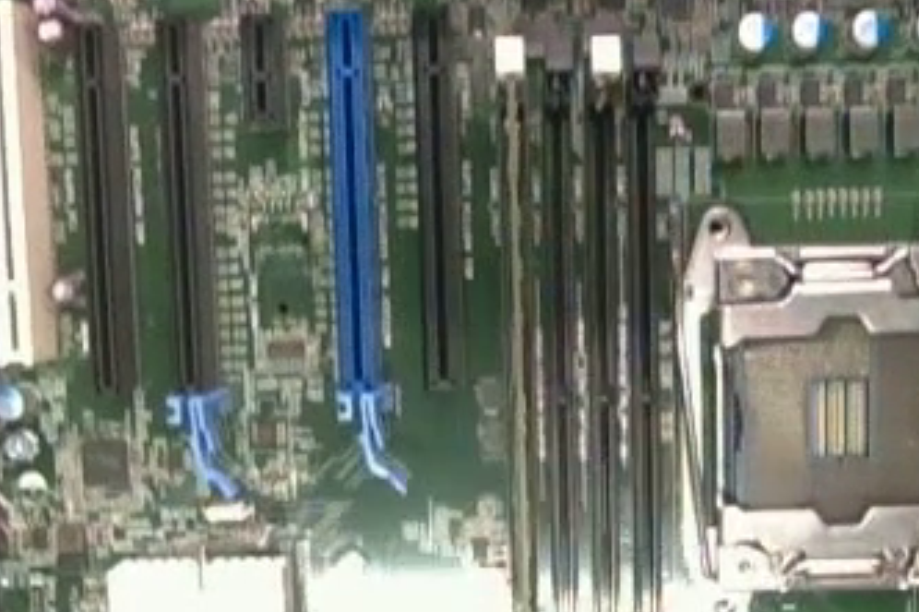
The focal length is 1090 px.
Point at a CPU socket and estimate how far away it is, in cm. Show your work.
Pixel: (848, 463)
Edge pixels: (842, 247), (850, 588)
Size in pixels = sqrt((850 - 842)**2 + (588 - 247)**2) = 341 px
Physical size ~ 8.4 cm
Distance = focal length * physical size / size in pixels = 1090 * 8.4 / 341 = 26.9 cm
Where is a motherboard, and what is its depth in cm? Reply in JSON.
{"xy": [657, 242], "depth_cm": 26.5}
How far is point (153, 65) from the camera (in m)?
0.266
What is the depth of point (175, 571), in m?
0.270
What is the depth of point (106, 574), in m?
0.268
